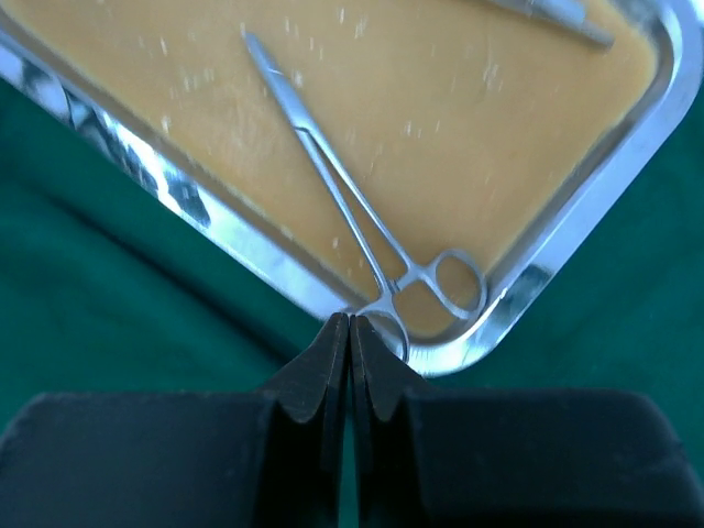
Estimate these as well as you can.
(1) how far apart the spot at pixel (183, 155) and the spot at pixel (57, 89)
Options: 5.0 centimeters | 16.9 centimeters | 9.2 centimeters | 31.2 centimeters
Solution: 5.0 centimeters
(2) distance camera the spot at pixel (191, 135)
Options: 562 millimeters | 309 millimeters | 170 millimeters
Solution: 170 millimeters
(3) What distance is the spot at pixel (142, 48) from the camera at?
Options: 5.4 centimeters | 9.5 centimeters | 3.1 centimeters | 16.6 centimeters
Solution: 16.6 centimeters
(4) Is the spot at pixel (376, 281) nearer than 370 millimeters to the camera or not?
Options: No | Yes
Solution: Yes
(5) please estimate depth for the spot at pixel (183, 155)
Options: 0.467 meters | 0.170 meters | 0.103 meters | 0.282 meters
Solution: 0.170 meters
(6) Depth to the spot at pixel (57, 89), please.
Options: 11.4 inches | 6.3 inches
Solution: 6.3 inches
